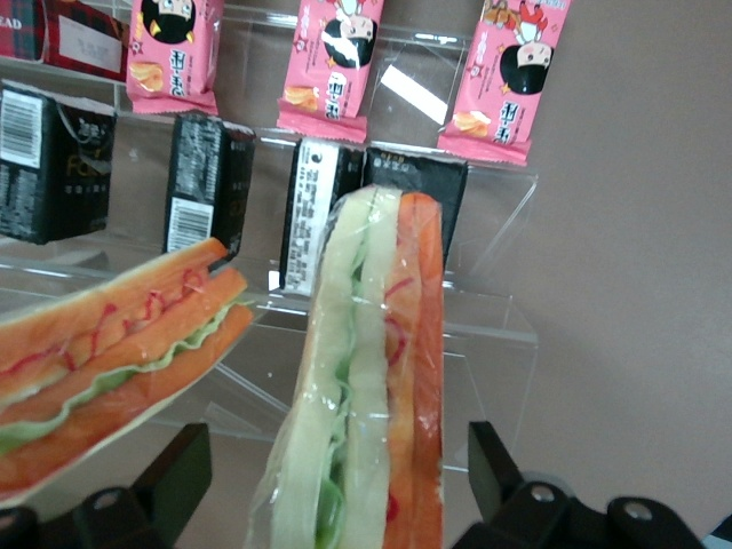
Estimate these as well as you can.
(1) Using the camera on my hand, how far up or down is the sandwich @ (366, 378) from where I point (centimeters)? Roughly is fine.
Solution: 2 up
